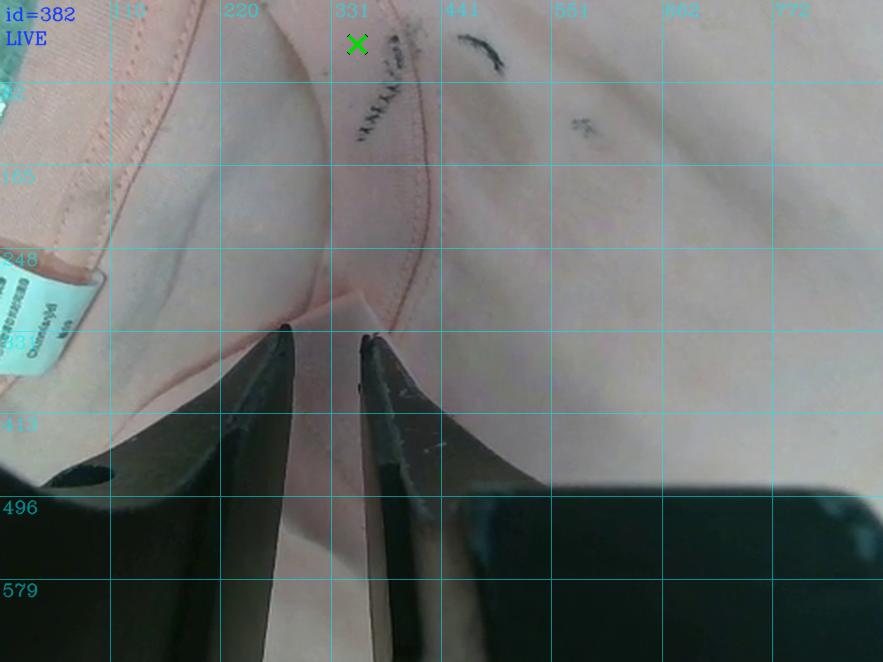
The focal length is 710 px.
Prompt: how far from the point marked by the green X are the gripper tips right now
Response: Straight-line range from the fingertips to the point marked by the green X: 0.062 meters.

